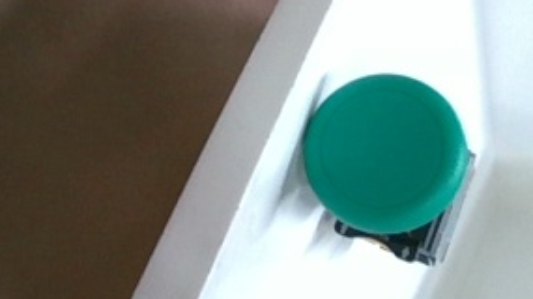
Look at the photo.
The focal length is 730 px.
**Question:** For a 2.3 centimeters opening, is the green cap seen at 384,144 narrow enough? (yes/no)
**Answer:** No

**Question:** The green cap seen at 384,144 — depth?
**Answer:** Roughly 7.3 inches

